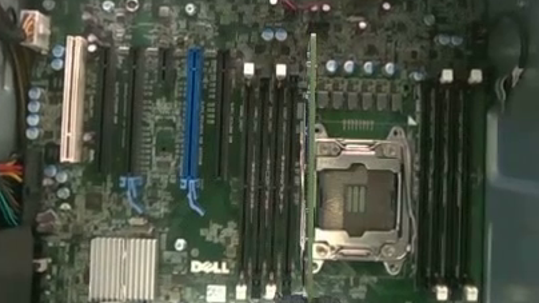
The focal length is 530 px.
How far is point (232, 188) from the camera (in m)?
0.366
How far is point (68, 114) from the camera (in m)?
0.353
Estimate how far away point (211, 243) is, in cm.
36.3
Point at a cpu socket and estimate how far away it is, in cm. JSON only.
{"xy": [362, 224], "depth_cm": 36.4}
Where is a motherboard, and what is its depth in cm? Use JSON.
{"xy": [259, 144], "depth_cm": 36.6}
